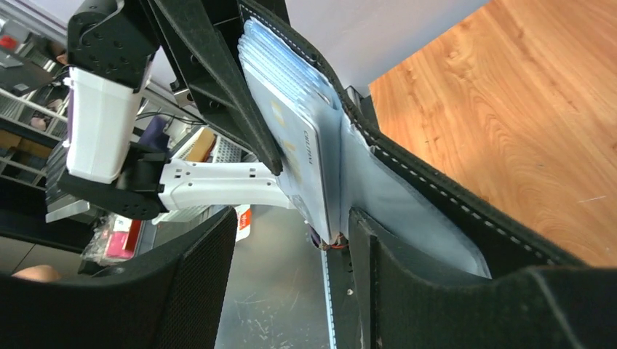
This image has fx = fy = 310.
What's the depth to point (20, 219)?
343.0 cm

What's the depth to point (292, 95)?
11.1 cm

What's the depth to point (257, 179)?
43.8 cm

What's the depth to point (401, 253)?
8.8 cm

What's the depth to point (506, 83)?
45.4 cm

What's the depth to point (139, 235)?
333.6 cm

